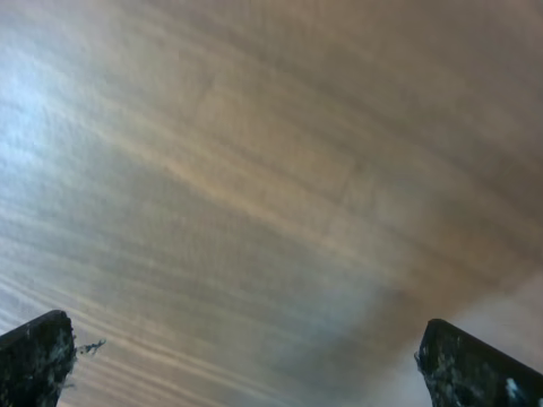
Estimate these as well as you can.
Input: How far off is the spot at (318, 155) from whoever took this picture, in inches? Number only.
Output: 14.2
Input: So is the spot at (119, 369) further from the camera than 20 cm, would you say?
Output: yes
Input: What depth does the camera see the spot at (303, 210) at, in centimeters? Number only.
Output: 35.6
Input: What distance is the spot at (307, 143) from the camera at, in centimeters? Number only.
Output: 35.7
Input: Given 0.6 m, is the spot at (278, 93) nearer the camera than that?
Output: yes
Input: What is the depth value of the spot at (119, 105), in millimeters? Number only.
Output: 301
